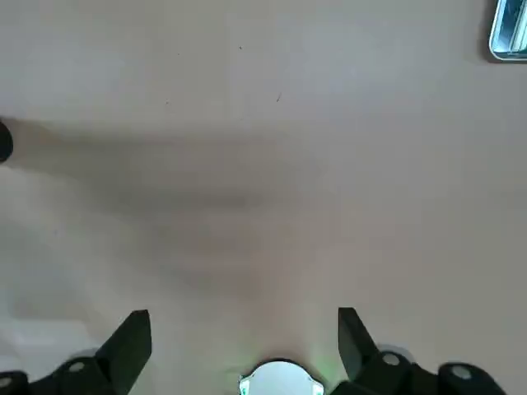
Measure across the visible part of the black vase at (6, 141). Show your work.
Real size ≈ 5.9 cm
Opposite edges: (6, 127), (6, 160)
Size in the image = 160 − 127 = 33 px
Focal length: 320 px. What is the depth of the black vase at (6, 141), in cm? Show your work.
Distance = focal length × real size / size in the image = 320 × 5.9 / 33 = 57.2 cm
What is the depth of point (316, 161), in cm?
55.6
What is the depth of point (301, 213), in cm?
58.8
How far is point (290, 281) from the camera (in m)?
0.634
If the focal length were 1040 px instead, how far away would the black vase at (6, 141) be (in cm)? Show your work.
Distance = focal length × real size / size in the image = 1040 × 5.9 / 33 = 185.9 cm
